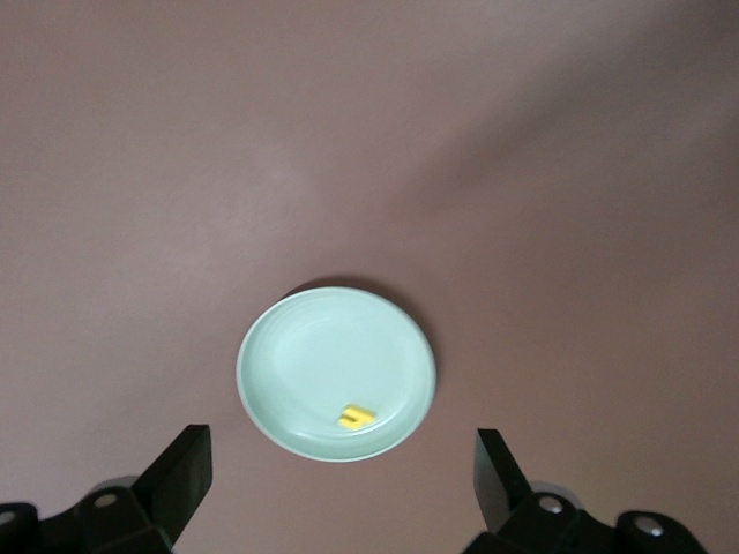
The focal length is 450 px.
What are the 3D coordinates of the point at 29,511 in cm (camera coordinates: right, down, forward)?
(-8.4, 5.6, 10.9)

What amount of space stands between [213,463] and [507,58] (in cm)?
52.3

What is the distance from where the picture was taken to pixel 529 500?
0.355 feet

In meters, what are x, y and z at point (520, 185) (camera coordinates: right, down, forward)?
(0.137, -0.090, 0.417)

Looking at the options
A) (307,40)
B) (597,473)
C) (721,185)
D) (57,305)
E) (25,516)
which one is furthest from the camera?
(597,473)

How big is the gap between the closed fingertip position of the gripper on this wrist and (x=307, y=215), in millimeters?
298

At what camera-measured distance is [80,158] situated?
0.41 meters

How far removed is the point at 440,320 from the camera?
459mm

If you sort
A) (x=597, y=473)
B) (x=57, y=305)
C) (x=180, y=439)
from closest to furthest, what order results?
(x=180, y=439) → (x=57, y=305) → (x=597, y=473)

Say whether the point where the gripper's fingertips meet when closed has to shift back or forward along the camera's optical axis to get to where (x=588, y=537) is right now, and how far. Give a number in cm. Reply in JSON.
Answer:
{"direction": "back", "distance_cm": 6.5}

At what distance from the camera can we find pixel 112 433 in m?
0.51

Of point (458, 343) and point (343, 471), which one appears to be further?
point (343, 471)

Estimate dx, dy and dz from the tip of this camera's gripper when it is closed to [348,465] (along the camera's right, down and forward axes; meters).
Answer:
(-0.019, 0.150, 0.352)

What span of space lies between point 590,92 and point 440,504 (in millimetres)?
468

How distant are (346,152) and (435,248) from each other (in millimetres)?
124

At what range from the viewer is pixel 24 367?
0.48 metres

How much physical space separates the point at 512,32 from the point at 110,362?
1.679 feet

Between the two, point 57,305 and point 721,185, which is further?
point 57,305

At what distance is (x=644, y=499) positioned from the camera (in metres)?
0.52

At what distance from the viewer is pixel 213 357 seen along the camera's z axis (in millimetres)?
476

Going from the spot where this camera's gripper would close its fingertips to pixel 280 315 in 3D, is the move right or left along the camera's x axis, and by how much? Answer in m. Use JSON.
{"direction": "left", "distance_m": 0.083}

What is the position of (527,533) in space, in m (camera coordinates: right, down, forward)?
(0.033, 0.054, 0.095)

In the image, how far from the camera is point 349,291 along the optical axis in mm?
426

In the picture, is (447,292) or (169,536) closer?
(169,536)

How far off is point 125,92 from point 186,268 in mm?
167

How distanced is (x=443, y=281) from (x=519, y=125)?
16.0cm

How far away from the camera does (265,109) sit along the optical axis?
0.40 m
